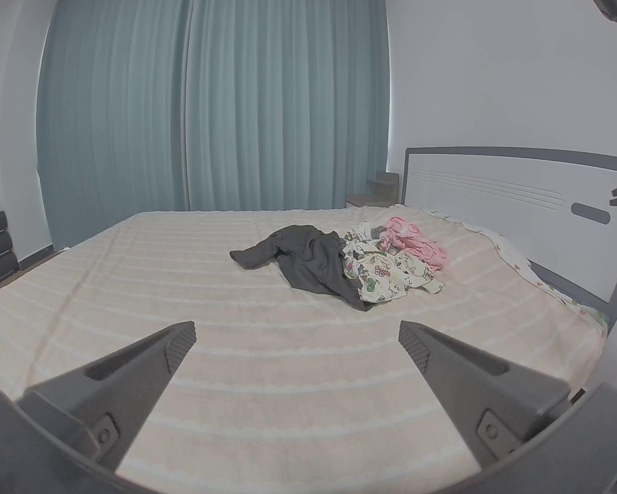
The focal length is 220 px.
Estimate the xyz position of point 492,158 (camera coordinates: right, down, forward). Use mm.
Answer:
(860, -374, 786)

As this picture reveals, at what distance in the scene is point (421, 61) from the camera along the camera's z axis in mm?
1089

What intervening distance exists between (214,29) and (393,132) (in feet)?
5.59

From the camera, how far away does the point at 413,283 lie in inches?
23.80

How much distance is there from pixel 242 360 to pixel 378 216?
3.111 ft

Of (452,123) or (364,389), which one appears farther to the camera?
(452,123)

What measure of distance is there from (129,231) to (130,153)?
0.88 m

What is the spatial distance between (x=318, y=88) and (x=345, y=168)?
70.0 cm

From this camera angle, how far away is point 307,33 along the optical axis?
1240 mm

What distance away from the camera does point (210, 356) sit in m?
0.37

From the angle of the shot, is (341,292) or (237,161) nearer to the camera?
(341,292)

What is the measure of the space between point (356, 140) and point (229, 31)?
1.38m

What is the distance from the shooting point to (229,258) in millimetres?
765

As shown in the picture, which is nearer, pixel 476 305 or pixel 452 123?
pixel 476 305

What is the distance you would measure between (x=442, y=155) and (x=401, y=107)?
2.155ft

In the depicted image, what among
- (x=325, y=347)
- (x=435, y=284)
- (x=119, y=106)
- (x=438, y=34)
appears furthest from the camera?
(x=119, y=106)

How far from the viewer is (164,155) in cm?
139.0

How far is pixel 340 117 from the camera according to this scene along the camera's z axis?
5.202 ft

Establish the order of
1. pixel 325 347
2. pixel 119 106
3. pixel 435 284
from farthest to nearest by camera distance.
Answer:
pixel 119 106
pixel 435 284
pixel 325 347

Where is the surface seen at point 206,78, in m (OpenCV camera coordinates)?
(-0.758, -1.236, 1.238)

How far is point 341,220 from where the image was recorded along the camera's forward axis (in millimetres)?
1240

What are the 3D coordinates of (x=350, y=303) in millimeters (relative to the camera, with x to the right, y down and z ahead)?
(103, 139, 533)

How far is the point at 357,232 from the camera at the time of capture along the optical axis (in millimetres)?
853
